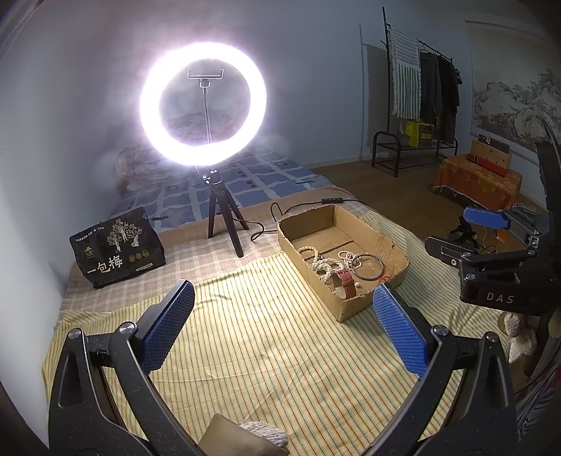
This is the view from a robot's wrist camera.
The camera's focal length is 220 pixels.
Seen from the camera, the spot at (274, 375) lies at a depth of 25.2 centimetres.
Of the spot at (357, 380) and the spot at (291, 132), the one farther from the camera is the spot at (291, 132).
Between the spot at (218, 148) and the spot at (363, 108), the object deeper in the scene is the spot at (363, 108).
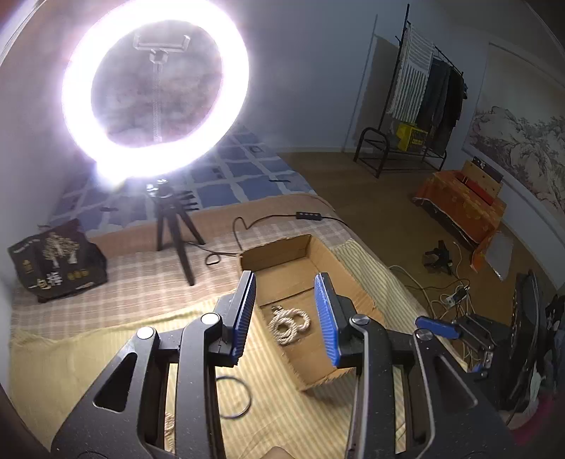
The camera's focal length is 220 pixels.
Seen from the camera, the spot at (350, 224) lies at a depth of 118.6 centimetres.
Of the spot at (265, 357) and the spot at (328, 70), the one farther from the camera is the spot at (328, 70).
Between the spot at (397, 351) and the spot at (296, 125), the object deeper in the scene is the spot at (296, 125).
